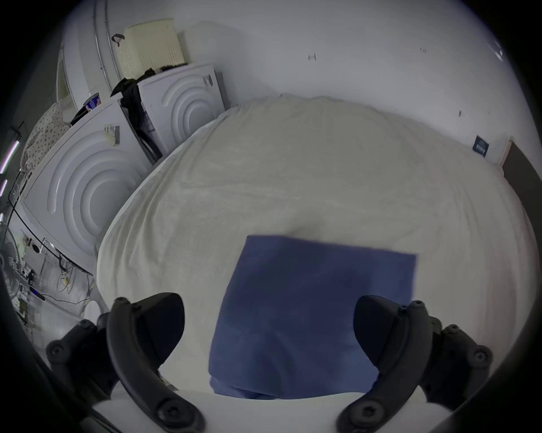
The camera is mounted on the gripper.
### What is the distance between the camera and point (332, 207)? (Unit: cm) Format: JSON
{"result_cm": 25.6}

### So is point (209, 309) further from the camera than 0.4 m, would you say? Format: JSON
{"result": false}

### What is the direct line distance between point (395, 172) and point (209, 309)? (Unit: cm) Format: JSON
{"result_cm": 44.4}

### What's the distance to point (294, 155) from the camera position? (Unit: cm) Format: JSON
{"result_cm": 35.3}

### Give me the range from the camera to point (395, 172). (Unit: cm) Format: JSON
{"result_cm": 28.6}

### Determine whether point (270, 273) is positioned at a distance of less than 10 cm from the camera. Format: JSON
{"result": false}

